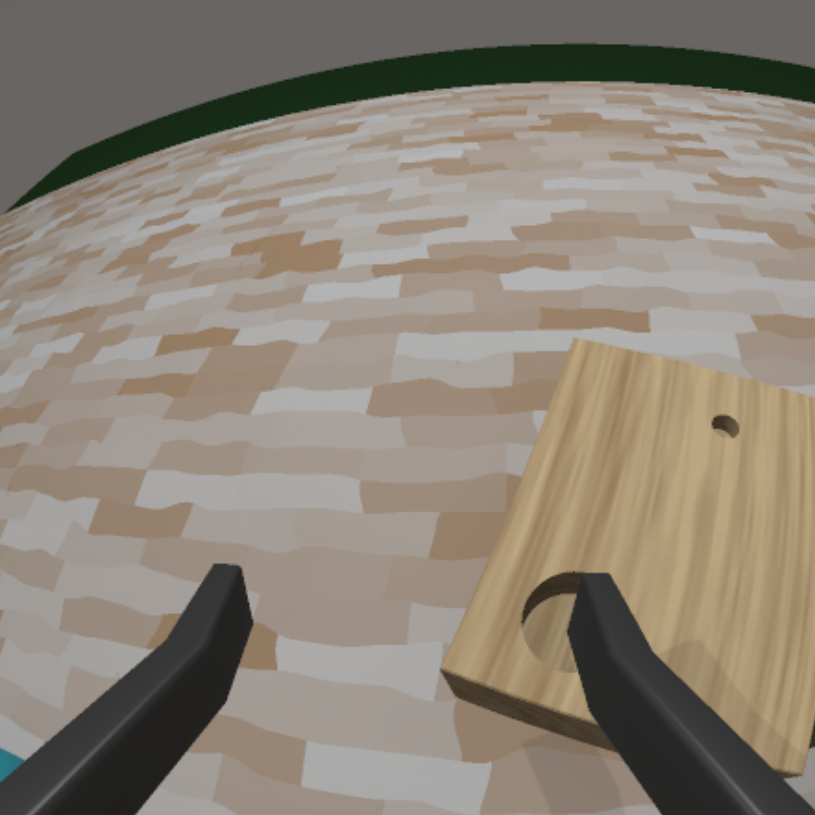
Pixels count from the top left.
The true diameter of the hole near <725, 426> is 0.009 m.
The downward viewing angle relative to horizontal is 48 deg.
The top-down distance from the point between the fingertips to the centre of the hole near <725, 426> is 0.106 m.
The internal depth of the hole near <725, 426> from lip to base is 0.007 m.
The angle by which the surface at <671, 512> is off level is 0 deg.
